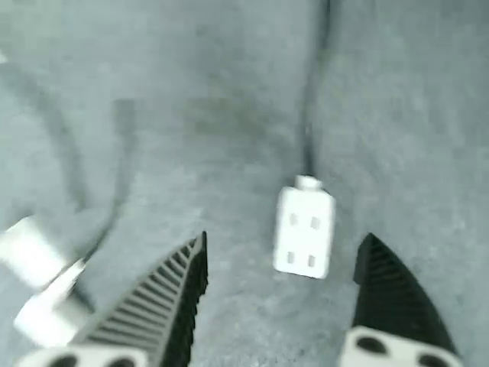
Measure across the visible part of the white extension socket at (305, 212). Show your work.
True size ≈ 6.0 cm
Endpoints: (301, 274), (308, 176)
Size in pixels = √((308 - 301)² + (274 - 176)²) = 98 px
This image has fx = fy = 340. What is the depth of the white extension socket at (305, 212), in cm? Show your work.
Distance from the camera = focal length × true size / size in pixels = 340 × 6.0 / 98 = 20.8 cm
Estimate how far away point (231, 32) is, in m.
0.226
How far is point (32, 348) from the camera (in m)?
0.295
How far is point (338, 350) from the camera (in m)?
0.225
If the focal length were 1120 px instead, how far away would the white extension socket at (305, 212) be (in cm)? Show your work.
Distance from the camera = focal length × true size / size in pixels = 1120 × 6.0 / 98 = 68.6 cm
